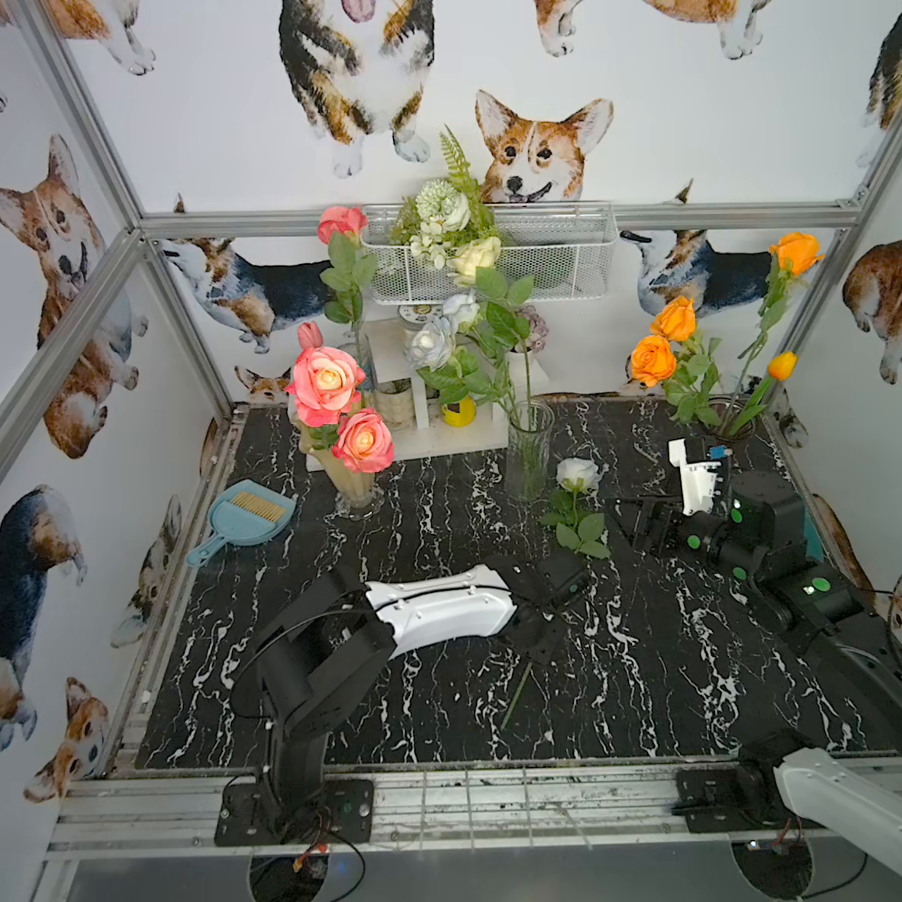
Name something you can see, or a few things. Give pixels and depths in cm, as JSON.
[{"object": "orange tulip", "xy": [783, 365], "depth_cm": 85.7}, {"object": "teal dustpan with brush", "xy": [246, 513], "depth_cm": 104.6}, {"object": "yellow fluted vase", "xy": [358, 498], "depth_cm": 104.0}, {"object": "woven small jar", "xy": [394, 399], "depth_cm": 113.6}, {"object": "purple glass vase", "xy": [725, 420], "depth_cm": 95.0}, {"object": "clear glass cylinder vase", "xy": [529, 427], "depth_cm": 99.9}]
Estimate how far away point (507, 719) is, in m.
0.821
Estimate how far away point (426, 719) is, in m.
0.829
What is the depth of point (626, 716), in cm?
83.2
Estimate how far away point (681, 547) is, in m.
0.670
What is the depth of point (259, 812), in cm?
74.8
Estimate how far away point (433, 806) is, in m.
0.766
